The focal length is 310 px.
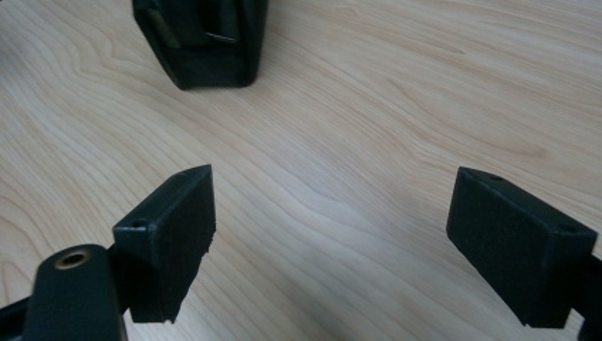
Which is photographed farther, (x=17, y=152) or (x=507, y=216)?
(x=17, y=152)

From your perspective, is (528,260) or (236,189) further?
(236,189)

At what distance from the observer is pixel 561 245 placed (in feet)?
0.203

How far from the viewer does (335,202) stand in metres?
0.156

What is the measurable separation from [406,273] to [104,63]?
0.864 ft

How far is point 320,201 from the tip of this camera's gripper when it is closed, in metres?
0.045

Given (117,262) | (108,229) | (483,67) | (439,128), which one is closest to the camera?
(117,262)

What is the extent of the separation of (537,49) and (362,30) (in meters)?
0.125

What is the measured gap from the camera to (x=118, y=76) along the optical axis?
23.1cm

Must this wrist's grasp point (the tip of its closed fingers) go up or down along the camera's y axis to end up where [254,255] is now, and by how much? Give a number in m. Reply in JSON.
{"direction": "down", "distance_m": 0.033}

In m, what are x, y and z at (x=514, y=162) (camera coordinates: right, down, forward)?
(0.113, -0.004, 0.162)

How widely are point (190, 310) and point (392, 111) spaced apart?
6.02 inches

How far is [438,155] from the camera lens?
0.168m

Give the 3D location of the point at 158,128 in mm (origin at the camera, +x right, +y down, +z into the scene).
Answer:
(-90, -26, 195)

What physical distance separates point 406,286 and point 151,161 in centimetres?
15.1

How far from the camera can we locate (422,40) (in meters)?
0.232

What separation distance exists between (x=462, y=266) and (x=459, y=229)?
0.172 ft

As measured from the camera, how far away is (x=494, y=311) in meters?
0.122

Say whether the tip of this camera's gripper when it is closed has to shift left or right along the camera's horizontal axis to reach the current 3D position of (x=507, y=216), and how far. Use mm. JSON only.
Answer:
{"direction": "right", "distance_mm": 41}

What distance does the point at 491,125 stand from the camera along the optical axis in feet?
0.586

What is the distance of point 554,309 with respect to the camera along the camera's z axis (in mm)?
66

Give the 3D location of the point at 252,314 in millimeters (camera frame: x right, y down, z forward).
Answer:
(-20, 60, 127)

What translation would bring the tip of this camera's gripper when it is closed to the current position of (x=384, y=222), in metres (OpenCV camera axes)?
(0.031, 0.018, 0.035)

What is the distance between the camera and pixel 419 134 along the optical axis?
0.585 ft

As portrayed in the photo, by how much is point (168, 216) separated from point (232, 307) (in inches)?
3.08

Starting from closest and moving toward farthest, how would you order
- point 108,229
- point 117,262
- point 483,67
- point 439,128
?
1. point 117,262
2. point 108,229
3. point 439,128
4. point 483,67

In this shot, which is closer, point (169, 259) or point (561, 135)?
point (169, 259)
